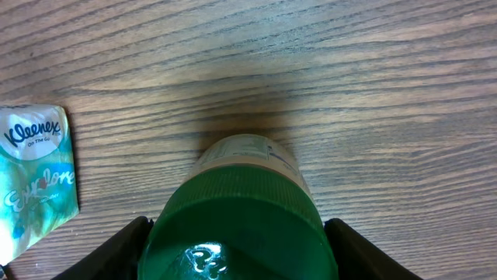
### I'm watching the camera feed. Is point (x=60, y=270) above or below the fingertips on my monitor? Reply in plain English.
Point (x=60, y=270) appears below the fingertips in the camera image.

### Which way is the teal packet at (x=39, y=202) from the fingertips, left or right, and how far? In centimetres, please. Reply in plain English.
The lateral offset of the teal packet at (x=39, y=202) from the gripper fingertips is 11.4 centimetres to the left.

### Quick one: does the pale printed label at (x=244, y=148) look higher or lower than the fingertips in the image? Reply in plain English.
In the image, the pale printed label at (x=244, y=148) appears higher than the fingertips.

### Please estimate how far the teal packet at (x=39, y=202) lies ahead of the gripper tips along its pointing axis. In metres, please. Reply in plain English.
Moving straight along its axis, the tool tip reaches the level of the teal packet at (x=39, y=202) after 0.037 metres.

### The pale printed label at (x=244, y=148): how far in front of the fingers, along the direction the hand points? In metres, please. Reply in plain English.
Along where the gripper points, the separation between its tips and the pale printed label at (x=244, y=148) is 0.031 metres.

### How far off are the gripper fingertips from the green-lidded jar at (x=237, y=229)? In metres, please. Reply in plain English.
Right now, the green-lidded jar at (x=237, y=229) is 0.026 metres from the gripper tips.

